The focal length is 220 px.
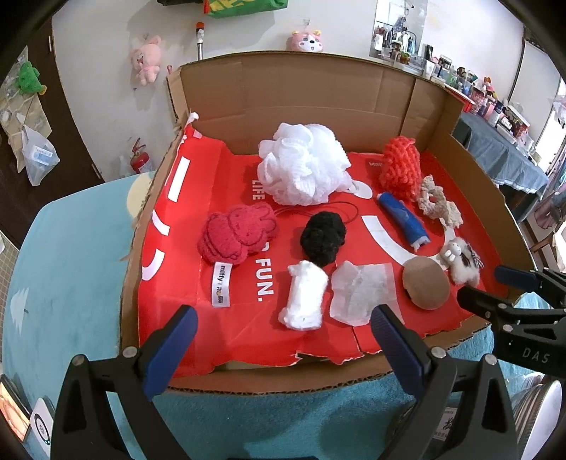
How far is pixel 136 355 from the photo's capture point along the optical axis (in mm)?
61

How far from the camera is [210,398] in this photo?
12.6 cm

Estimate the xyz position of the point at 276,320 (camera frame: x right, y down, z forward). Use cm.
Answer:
(-0.5, 5.7, 15.9)

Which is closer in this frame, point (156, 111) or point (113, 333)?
point (113, 333)

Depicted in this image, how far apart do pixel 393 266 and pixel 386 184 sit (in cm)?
10.8

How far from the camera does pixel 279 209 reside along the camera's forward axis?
21.6 cm

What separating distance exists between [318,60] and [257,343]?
280mm

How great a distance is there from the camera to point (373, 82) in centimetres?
19.0

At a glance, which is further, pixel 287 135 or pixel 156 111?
pixel 156 111

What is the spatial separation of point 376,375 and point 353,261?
0.11 m

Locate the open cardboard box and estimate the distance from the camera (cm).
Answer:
(304, 103), 21.7 cm

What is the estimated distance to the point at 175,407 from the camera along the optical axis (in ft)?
0.39

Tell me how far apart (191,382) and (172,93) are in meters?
0.25

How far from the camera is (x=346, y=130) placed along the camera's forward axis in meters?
0.25

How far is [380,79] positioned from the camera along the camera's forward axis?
18.5 centimetres

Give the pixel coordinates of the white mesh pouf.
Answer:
(301, 170)

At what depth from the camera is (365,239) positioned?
20.1 centimetres

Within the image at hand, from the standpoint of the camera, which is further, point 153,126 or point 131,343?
point 153,126

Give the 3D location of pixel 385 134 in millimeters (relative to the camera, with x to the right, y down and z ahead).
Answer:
(145, -157, 255)
